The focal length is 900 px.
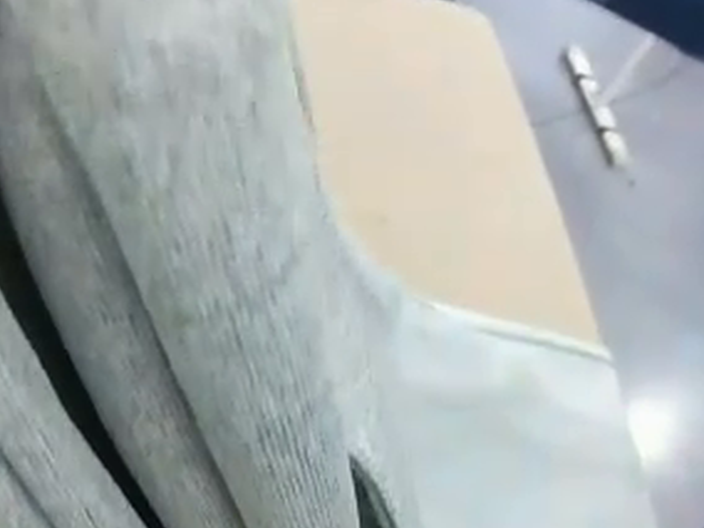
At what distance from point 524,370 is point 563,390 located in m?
0.032

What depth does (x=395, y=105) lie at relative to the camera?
0.744m

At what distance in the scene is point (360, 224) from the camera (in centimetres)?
64.3

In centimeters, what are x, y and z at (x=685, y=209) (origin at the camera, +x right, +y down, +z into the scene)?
(92.1, -17.3, 239.2)

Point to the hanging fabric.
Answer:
[127, 291]

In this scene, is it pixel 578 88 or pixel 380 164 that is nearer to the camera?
pixel 380 164

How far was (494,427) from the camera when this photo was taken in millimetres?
573

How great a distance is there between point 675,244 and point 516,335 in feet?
5.928

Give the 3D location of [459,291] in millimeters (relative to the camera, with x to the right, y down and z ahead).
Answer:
(77, 18, 638)

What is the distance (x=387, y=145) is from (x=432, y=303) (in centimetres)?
15.7

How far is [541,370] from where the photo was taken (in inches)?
24.42

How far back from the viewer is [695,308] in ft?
7.056

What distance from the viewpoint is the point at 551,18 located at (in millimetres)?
2765

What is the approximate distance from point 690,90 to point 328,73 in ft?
8.000

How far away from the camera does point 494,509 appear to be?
1.756ft

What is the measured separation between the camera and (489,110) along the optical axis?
790 millimetres

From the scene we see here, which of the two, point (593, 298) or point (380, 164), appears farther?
point (593, 298)
